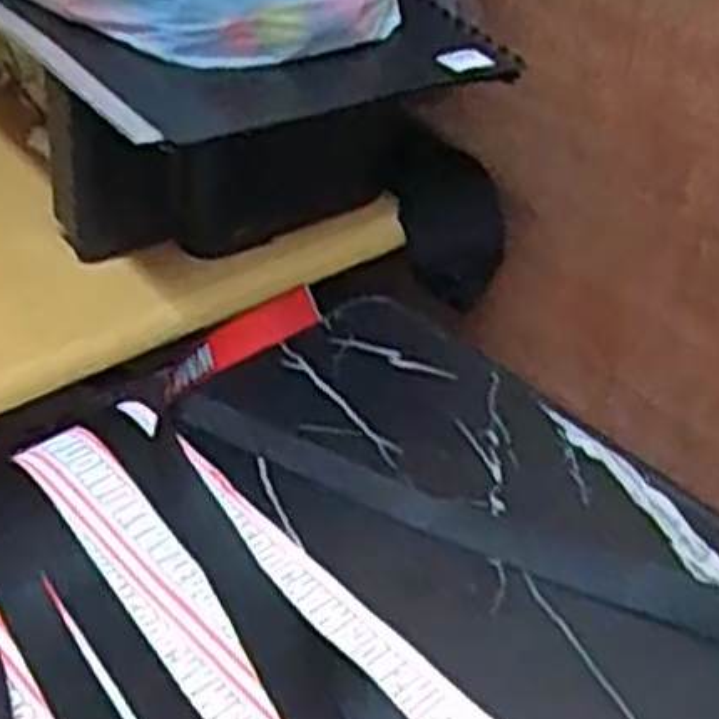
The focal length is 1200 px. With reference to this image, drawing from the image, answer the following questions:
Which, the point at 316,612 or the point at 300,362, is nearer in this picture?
the point at 316,612

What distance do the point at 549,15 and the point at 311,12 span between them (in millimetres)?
184

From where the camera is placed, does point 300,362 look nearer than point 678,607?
No

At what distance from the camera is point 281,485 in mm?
610

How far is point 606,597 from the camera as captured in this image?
58.0 centimetres

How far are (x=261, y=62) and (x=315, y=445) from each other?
8.05 inches

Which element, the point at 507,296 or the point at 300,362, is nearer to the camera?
the point at 300,362

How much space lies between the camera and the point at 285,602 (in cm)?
55.2

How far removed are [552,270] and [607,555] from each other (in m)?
0.251

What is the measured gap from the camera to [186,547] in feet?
1.865

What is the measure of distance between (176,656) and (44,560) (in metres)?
0.081

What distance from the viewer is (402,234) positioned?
766 mm

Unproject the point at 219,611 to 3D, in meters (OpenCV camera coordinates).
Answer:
(-0.064, 0.115, 0.547)

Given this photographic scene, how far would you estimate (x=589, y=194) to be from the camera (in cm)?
76.6

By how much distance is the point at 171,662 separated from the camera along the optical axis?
0.523 meters

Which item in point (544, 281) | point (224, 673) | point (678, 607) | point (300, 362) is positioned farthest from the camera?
point (544, 281)

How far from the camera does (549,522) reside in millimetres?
615

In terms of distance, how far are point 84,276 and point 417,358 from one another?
198 mm

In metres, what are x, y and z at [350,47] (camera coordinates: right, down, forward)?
(-0.005, -0.171, 0.657)

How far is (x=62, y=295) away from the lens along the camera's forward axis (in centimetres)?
66.3

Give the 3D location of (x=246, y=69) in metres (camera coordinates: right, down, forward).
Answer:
(-0.060, -0.154, 0.632)

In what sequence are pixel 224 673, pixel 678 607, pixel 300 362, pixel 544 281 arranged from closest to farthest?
1. pixel 224 673
2. pixel 678 607
3. pixel 300 362
4. pixel 544 281

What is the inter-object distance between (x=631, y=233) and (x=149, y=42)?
314mm
